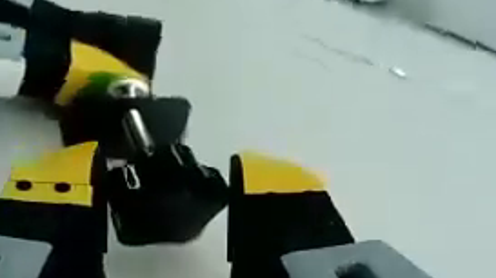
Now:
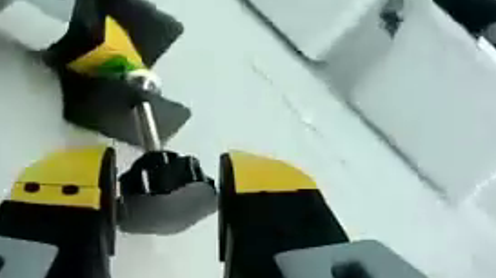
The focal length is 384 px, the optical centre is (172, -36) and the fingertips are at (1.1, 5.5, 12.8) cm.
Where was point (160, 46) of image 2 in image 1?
[150, 49]
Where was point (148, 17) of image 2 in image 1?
[115, 26]
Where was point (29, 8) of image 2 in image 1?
out of view
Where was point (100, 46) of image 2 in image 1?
[70, 70]
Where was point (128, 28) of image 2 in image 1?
[99, 44]
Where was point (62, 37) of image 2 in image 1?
[24, 74]
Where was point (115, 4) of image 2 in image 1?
[73, 27]
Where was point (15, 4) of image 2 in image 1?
out of view
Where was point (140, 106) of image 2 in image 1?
[128, 114]
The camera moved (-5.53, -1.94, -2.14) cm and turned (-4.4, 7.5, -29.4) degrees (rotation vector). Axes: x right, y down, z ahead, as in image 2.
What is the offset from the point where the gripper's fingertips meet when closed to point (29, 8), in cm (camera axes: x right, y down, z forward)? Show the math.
Match in image 1: out of view, so can't triangulate
Depth ≈ 14.4 cm
Right of the camera ≈ -5.7 cm
Down from the camera ≈ 1.7 cm
Offset = (right, down, depth) − fingertips = (-5.7, 1.7, 14.4) − (1.1, 5.5, 12.8) = (-6.8, -3.8, 1.6) cm
Between the fingers? no
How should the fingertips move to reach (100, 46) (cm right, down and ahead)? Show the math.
Match in image 1: (70, 70)
Lens distortion: too large to triangulate
Depth ≈ 17.3 cm
Right of the camera = (x − centre x) × depth / focal length = (100 − 172) × 17.3 / 384 = -3.2 cm
Down from the camera = (y − centre y) × depth / focal length = (46 − (-36)) × 17.3 / 384 = 3.7 cm
Offset = (right, down, depth) − fingertips = (-3.2, 3.7, 17.3) − (1.1, 5.5, 12.8) = (-4.3, -1.8, 4.5) cm
Between the fingers? no
